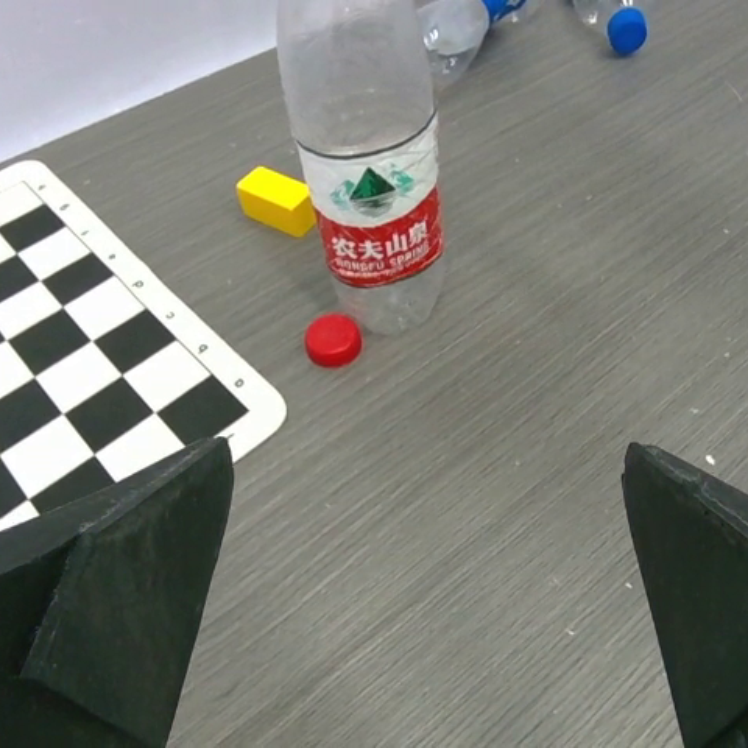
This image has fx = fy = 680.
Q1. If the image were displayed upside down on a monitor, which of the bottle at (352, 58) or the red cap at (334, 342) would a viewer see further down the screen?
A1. The bottle

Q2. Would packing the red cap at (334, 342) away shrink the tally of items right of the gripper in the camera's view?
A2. No

